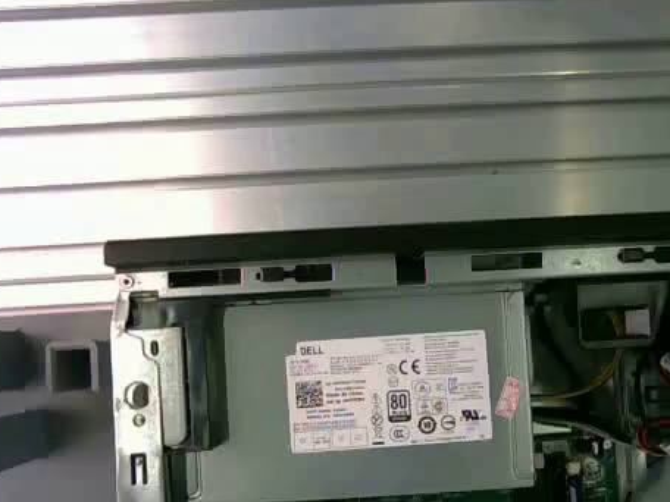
**What depth does the camera see the power supply at pixel [363, 404] at, in cm? Just the number.**
22.3

**What's the biggest dimension of the power supply at pixel [363, 404], in cm? Just the number.**
10.8

**Tell me if the power supply at pixel [363, 404] would slide into a 3.2 cm opening without touching the sides.**
No

